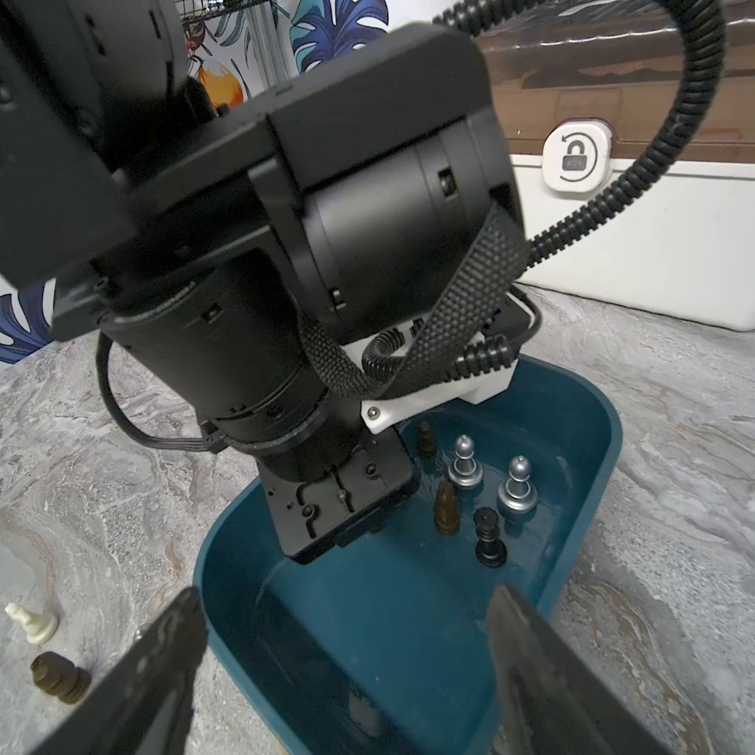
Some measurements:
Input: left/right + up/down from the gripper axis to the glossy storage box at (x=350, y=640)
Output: left 2 millimetres and down 152 millimetres
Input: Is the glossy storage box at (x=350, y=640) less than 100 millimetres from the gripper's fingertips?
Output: no
